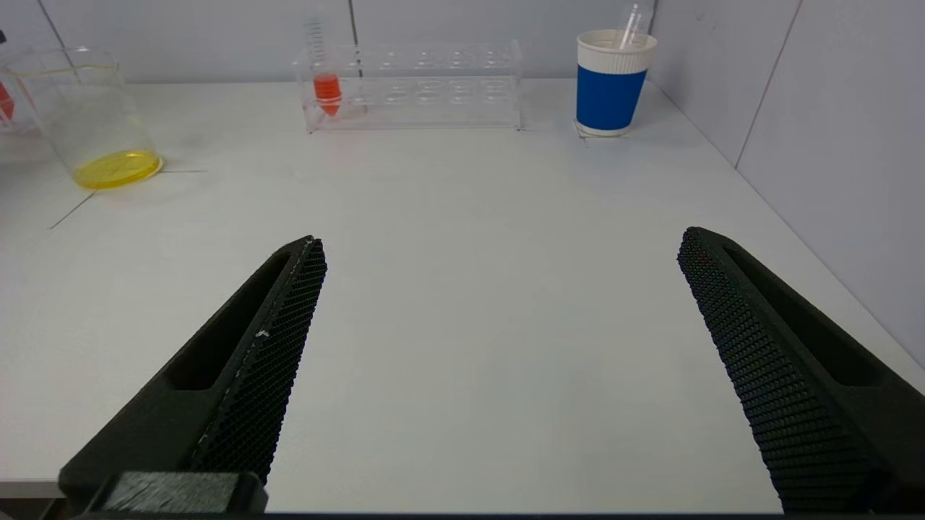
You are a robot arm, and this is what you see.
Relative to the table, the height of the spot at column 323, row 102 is 3 centimeters.
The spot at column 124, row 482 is 15 centimeters above the table.
